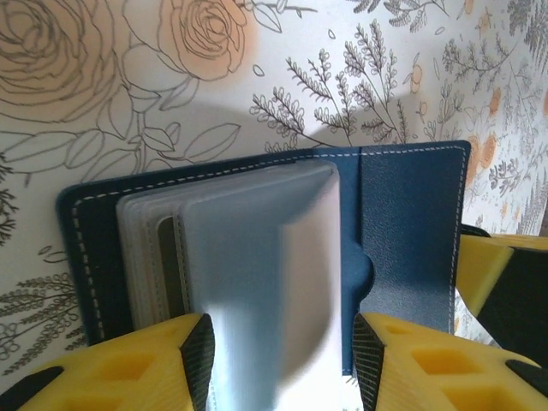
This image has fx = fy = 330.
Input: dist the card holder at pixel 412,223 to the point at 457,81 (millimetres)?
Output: Approx. 119 millimetres.
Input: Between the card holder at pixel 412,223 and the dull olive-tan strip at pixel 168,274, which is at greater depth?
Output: The card holder.
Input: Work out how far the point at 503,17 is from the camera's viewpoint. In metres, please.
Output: Approx. 0.227 metres.
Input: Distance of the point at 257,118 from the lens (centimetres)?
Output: Approx. 10.8 centimetres.
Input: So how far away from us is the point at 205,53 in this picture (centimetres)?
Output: Approx. 9.2 centimetres.
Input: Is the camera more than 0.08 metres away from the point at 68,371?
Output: No.
